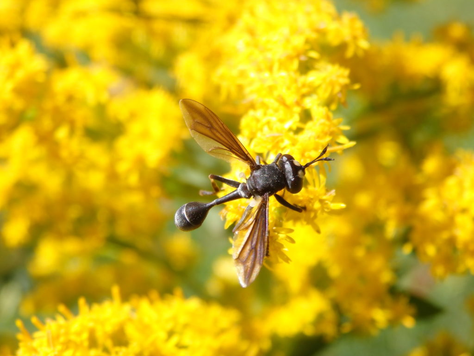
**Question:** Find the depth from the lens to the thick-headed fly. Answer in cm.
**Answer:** About 8.7 centimeters from the camera.

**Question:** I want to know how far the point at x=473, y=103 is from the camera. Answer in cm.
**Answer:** About 11.4 centimeters.

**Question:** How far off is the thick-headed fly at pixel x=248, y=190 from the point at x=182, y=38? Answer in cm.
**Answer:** It comes to 4.0 centimeters.

